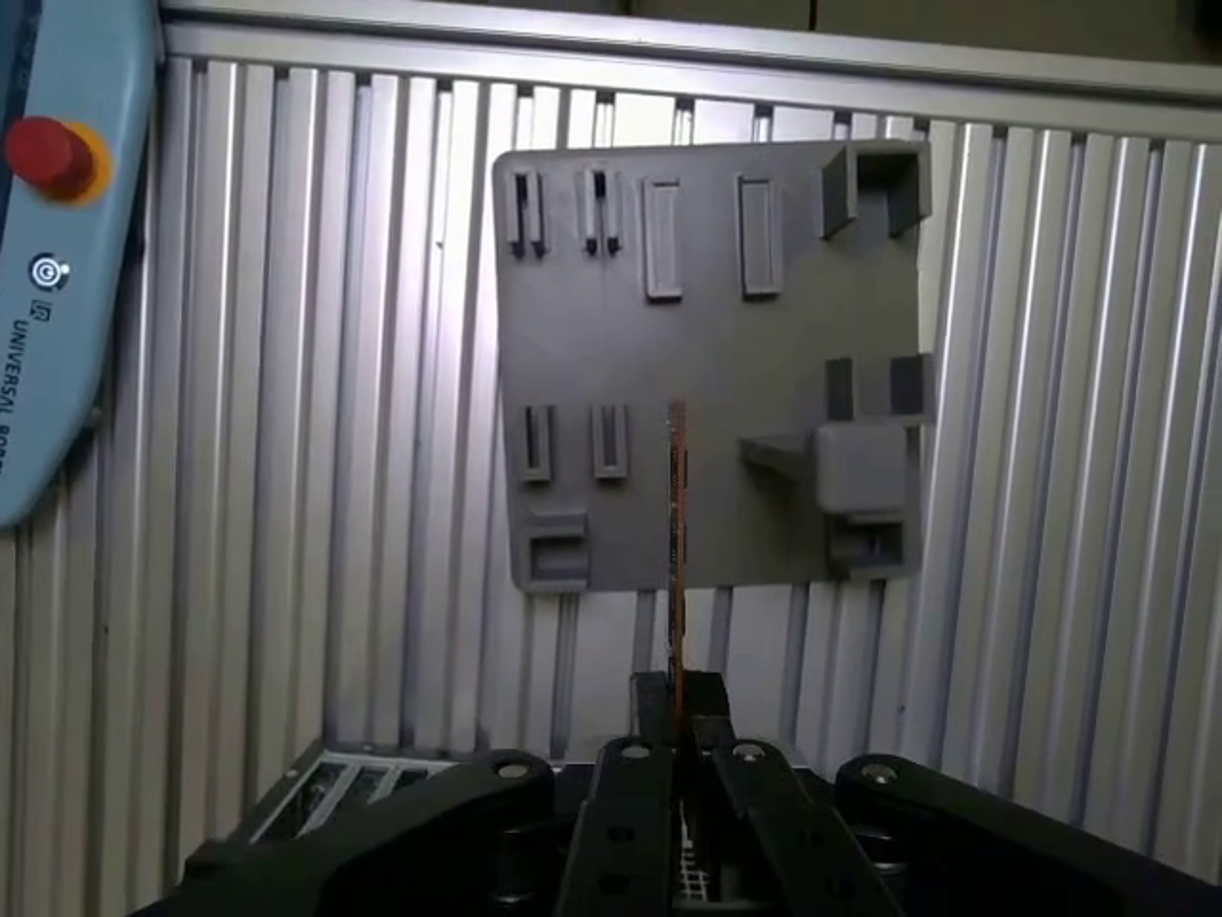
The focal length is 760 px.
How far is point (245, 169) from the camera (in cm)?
36.5
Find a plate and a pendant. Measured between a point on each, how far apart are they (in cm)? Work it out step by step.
Plate: at (707, 251), depth ≈ 36.5 cm
Pendant: at (60, 285), depth ≈ 33.7 cm
Offset in the image plane ≈ 29.7 cm
Depth offset = 36.5 − 33.7 = 2.8 cm
Distance = √(offset in the image plane² + depth offset²) = √(29.7² + 2.8²) = 29.8 cm
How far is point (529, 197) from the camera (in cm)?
34.8
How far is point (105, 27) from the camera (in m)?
0.33
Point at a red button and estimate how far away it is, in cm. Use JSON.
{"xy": [48, 153], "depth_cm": 31.4}
